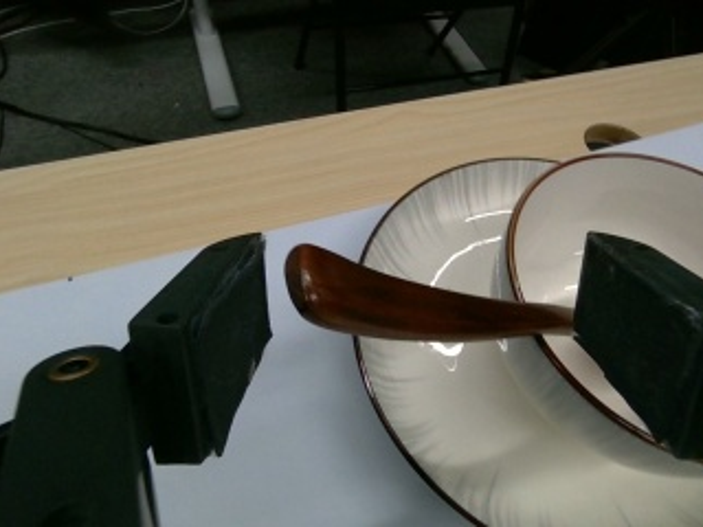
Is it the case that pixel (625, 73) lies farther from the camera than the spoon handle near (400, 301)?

Yep

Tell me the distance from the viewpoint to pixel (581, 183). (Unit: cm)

About 17.3 cm

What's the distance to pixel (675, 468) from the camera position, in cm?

About 12.1 cm

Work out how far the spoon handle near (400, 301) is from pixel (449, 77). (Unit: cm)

About 134.7 cm

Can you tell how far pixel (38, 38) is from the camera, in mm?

About 1362 mm

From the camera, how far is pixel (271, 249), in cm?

About 23.5 cm

